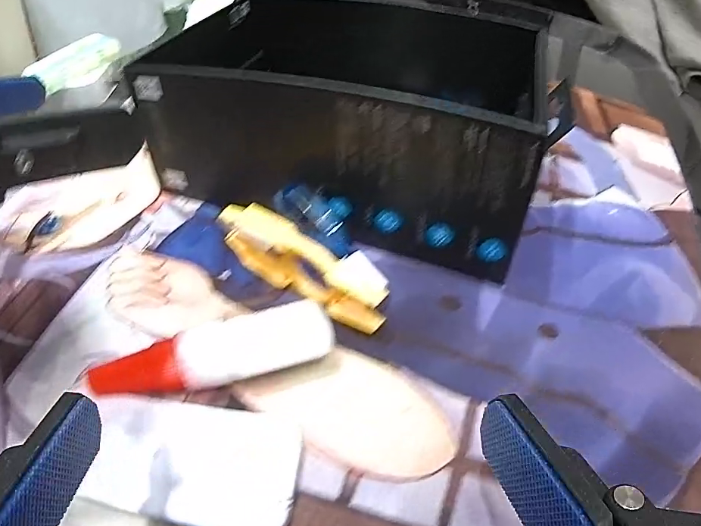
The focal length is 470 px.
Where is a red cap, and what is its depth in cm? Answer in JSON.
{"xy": [149, 372], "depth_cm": 15.1}
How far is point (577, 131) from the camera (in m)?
0.254
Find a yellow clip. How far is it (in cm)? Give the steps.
Location: (263, 239)
Endpoints: (220, 214), (383, 321)
Apparent span = sqrt((383 - 220)^2 + (321 - 214)^2) = 195 px
Actual span ≈ 7.8 cm
Depth = focal length * actual span / apparent span = 470 * 7.8 / 195 = 18.8 cm
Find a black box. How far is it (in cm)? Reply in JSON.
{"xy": [406, 101], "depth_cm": 14.2}
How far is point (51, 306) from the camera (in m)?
0.192
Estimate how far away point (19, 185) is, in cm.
9.9
